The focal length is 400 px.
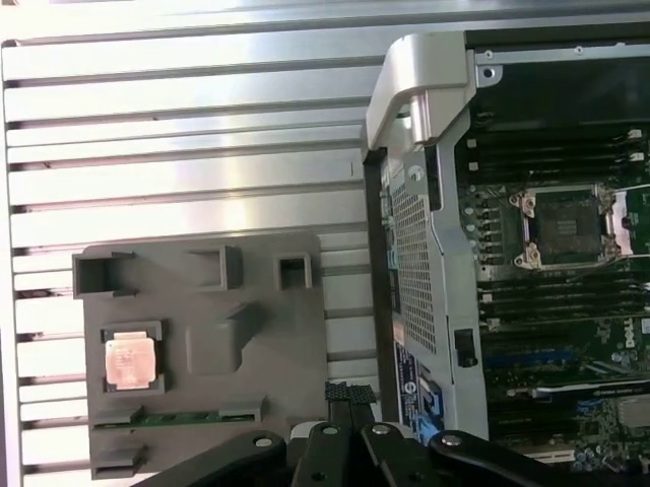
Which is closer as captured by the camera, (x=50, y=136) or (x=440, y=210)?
(x=440, y=210)

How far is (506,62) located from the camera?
215mm

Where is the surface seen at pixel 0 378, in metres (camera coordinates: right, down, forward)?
(-0.297, 0.119, 0.363)

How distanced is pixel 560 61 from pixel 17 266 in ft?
1.49

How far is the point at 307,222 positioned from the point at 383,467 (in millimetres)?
293

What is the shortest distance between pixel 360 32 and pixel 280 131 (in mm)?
123

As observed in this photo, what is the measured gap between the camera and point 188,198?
37.5cm

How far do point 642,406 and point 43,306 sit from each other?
54.9 cm

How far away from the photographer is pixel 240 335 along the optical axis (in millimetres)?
234

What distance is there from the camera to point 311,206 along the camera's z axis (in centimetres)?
37.7

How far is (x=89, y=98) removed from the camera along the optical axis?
0.38m

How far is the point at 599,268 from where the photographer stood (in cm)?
36.2

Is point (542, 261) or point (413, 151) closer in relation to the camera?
point (413, 151)

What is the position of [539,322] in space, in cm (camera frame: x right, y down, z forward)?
(19.4, 6.6, 35.9)

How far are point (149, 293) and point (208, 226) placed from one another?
0.263 feet

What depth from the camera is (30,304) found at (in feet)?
1.20

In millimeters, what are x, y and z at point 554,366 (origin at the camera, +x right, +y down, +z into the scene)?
(188, 97, 327)

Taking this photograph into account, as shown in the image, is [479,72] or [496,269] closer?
[479,72]

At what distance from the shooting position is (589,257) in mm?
361

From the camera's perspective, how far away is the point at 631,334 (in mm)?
362

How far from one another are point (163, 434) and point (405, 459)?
0.33 meters
